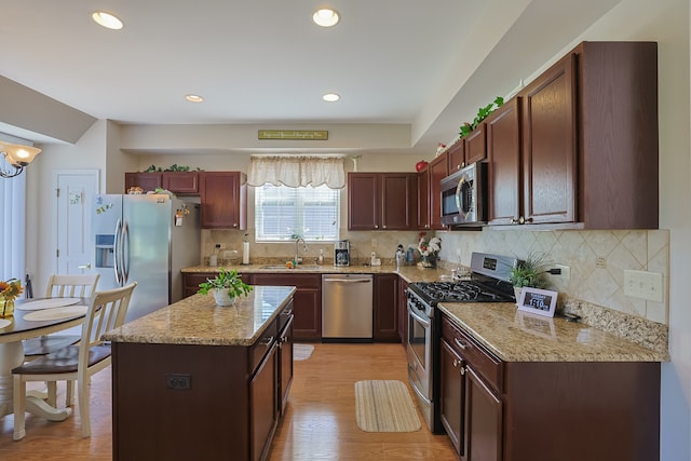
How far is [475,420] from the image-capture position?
62.7 inches

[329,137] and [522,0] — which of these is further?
[329,137]

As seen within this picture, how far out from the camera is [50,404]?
240cm

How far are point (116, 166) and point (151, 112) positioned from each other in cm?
98

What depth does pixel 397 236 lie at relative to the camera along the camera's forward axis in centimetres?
454

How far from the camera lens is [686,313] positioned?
1.22m

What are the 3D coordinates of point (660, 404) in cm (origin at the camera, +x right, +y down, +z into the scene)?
(126, 70, 128)

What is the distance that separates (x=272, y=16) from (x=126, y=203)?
2888 mm

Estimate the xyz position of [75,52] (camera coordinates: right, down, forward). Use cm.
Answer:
(-214, -141, 253)

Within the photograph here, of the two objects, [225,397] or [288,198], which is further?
[288,198]

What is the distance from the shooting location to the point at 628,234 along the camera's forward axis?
1.47 metres

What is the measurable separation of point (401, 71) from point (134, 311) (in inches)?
153

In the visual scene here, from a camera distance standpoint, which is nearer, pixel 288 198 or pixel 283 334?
pixel 283 334

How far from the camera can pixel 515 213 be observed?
174 centimetres

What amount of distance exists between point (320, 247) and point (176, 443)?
10.6ft

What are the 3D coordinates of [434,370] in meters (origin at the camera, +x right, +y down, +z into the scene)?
(0.61, 0.96, 2.18)

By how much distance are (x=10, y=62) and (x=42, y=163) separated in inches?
71.6

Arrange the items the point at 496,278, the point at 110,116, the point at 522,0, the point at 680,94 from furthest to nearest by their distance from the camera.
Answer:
the point at 110,116 > the point at 496,278 > the point at 522,0 > the point at 680,94

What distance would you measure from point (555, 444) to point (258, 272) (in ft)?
10.8

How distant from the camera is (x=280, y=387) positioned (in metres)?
2.18

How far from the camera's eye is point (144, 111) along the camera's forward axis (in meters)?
3.76

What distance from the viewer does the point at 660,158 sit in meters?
1.31

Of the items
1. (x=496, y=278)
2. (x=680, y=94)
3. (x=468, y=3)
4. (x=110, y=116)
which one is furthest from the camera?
(x=110, y=116)
